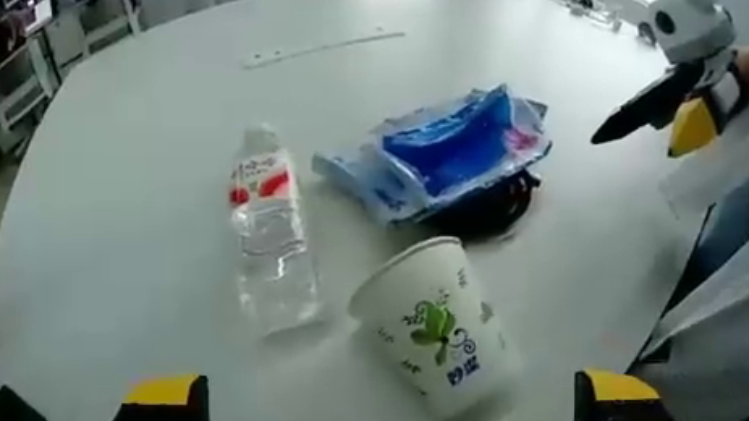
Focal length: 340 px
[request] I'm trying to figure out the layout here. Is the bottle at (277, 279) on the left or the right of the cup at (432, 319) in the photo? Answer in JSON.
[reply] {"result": "left"}
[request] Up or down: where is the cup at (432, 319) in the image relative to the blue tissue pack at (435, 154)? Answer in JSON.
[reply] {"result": "down"}
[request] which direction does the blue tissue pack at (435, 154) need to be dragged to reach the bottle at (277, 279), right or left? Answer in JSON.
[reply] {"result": "left"}
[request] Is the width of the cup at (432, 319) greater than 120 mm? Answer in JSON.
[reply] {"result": false}
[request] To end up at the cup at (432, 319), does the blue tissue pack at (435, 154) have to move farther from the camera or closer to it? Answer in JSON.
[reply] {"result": "closer"}
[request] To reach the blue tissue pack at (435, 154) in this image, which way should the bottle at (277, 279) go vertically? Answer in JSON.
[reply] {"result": "up"}
